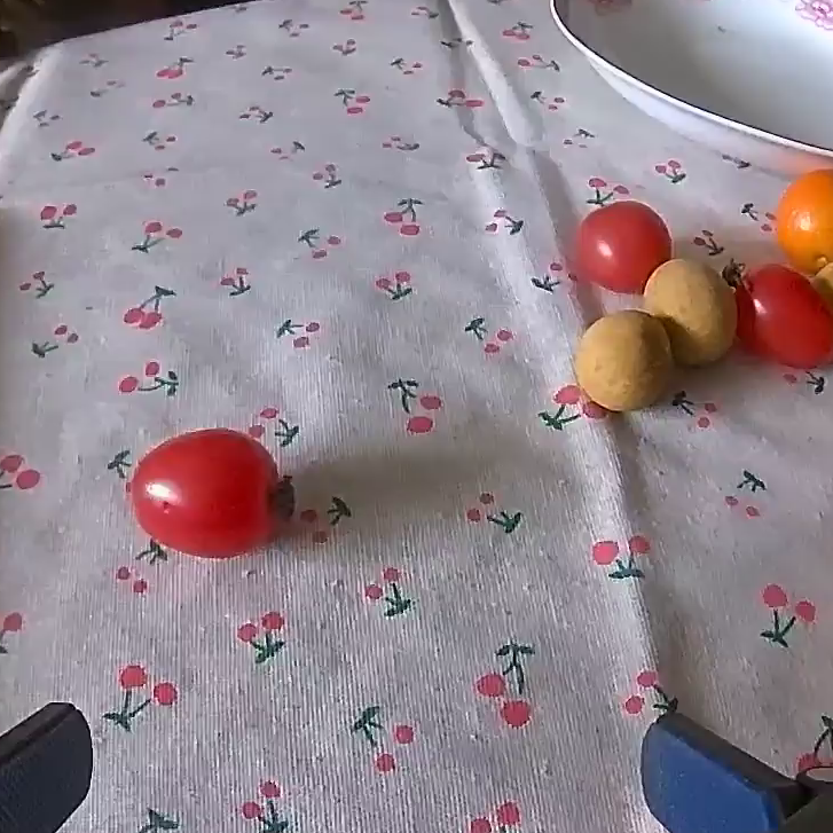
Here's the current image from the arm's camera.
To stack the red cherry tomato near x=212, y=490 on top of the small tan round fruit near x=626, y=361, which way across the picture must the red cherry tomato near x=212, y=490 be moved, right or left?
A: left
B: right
B

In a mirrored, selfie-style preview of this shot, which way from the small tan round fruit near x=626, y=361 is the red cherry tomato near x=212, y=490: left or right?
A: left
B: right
B

